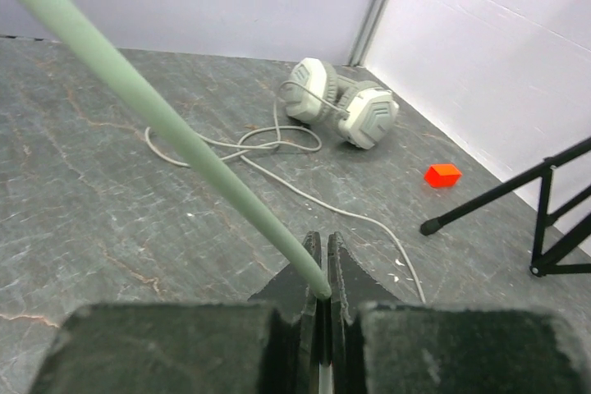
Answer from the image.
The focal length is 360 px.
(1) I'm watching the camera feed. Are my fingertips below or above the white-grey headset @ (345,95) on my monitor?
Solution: below
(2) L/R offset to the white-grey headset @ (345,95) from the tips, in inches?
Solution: right: 0.9 in
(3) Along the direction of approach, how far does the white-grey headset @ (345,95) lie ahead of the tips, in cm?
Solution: 33.4 cm
